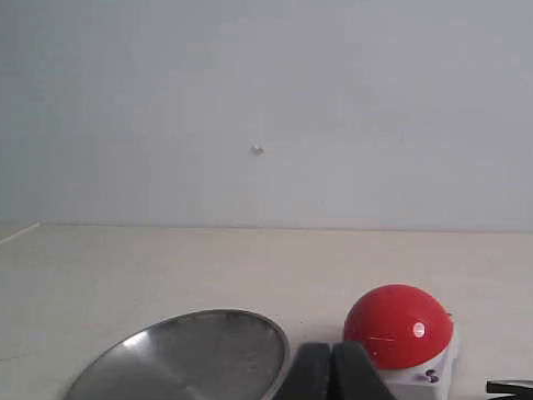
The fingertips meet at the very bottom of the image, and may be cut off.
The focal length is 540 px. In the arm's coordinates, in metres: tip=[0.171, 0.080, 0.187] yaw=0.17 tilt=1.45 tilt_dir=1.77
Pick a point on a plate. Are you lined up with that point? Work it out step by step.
Plate: at (174, 383)
Going straight down, the gripper lands: below the picture
Error right in the picture: about -0.173 m
Error up in the picture: about 0.276 m
Picture right, in the arm's axes = (cos(yaw), sin(yaw)) = (cos(0.17), sin(0.17)) = (0.986, 0.169)
Picture up, in the arm's axes = (-sin(yaw), cos(yaw)) = (-0.169, 0.986)
Move = error right * picture right + error up * picture up = -0.173 * (0.986, 0.169) + 0.276 * (-0.169, 0.986) = (-0.217, 0.243) m
New position = tip + move = (0.171, 0.080) + (-0.217, 0.243) = (-0.046, 0.323) m
Distance to move = sqrt((-0.217)^2 + 0.243^2) = 0.326 m
Lined up (within 0.02 m)? 0.326 >= 0.02, so no
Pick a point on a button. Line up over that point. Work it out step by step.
Button: at (398, 329)
Going straight down, the gripper lands: below the picture
Error right in the picture: about 0.027 m
Error up in the picture: about 0.236 m
Picture right, in the arm's axes = (cos(yaw), sin(yaw)) = (cos(0.17), sin(0.17)) = (0.986, 0.169)
Picture up, in the arm's axes = (-sin(yaw), cos(yaw)) = (-0.169, 0.986)
Move = error right * picture right + error up * picture up = 0.027 * (0.986, 0.169) + 0.236 * (-0.169, 0.986) = (-0.013, 0.237) m
New position = tip + move = (0.171, 0.080) + (-0.013, 0.237) = (0.158, 0.317) m
Distance to move = sqrt((-0.013)^2 + 0.237^2) = 0.237 m
Lined up before the move (within 0.02 m)? 0.237 >= 0.02, so no
